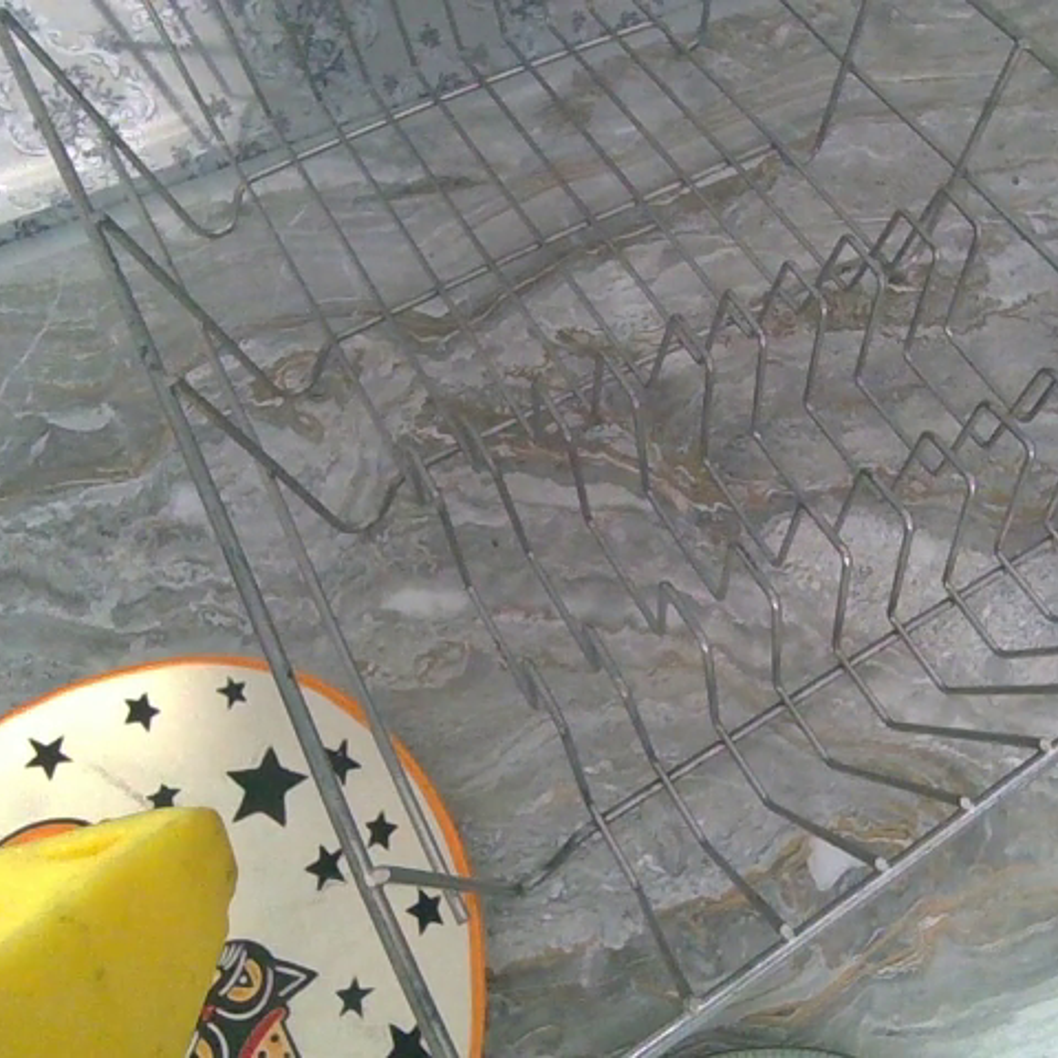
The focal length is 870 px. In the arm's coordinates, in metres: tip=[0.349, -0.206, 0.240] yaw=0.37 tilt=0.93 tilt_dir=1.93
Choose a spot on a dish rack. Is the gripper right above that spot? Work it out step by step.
Dish rack: at (931, 523)
Where the gripper would land: (653, 943)
Error right in the picture ~ 0.114 m
Error up in the picture ~ 0.158 m
Picture right, in the arm's axes = (cos(yaw), sin(yaw)) = (cos(0.37), sin(0.37)) = (0.932, 0.362)
Picture up, in the arm's axes = (-sin(yaw), cos(yaw)) = (-0.362, 0.932)
Move = error right * picture right + error up * picture up = 0.114 * (0.932, 0.362) + 0.158 * (-0.362, 0.932) = (0.049, 0.189) m
Goal = tip + move = (0.349, -0.206) + (0.049, 0.189) = (0.398, -0.017) m
Distance to move = sqrt(0.049**2 + 0.189**2) = 0.195 m
Lined up (within 0.02 m)? 0.195 >= 0.02, so no
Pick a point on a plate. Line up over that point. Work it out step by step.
Plate: at (190, 728)
Where the gripper would land: (653, 943)
Error right in the picture ~ -0.162 m
Error up in the picture ~ 0.065 m
Picture right, in the arm's axes = (cos(yaw), sin(yaw)) = (cos(0.37), sin(0.37)) = (0.932, 0.362)
Picture up, in the arm's axes = (-sin(yaw), cos(yaw)) = (-0.362, 0.932)
Move = error right * picture right + error up * picture up = -0.162 * (0.932, 0.362) + 0.065 * (-0.362, 0.932) = (-0.175, 0.002) m
Goal = tip + move = (0.349, -0.206) + (-0.175, 0.002) = (0.174, -0.204) m
Distance to move = sqrt((-0.175)**2 + 0.002**2) = 0.175 m
Already lined up (within 0.02 m)? 0.175 >= 0.02, so no
